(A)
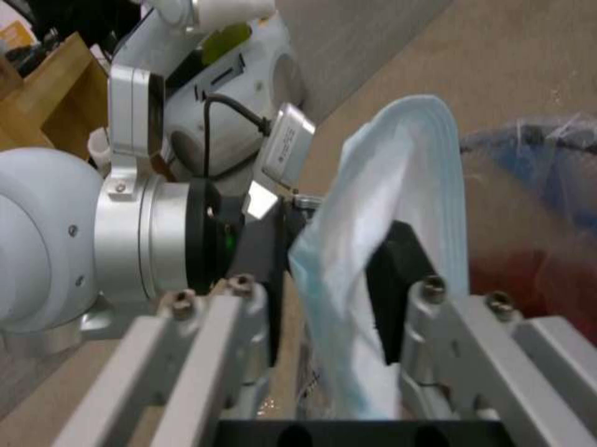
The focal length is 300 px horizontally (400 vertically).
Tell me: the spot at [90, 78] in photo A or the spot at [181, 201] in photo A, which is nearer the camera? Pretty sure it's the spot at [181, 201] in photo A.
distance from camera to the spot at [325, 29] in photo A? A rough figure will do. The depth is 1548 millimetres.
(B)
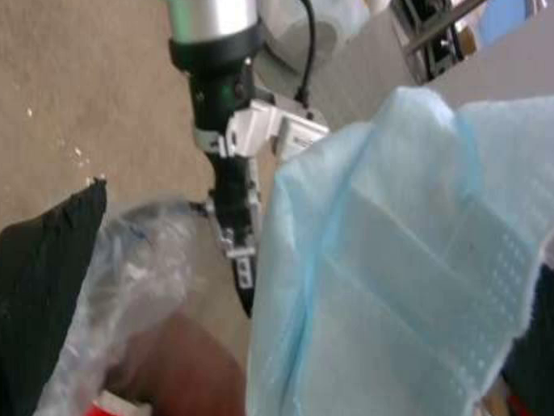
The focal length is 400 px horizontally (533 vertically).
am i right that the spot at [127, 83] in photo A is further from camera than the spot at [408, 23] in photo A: No.
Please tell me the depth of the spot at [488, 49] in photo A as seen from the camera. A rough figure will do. 920 millimetres from the camera.
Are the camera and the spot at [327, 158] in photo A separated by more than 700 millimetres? Yes.
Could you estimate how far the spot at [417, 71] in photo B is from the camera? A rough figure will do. It's roughly 2634 millimetres from the lens.
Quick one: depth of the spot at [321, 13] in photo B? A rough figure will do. It's roughly 1097 millimetres from the lens.
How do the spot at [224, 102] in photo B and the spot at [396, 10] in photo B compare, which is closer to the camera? The spot at [224, 102] in photo B, by the look of it.
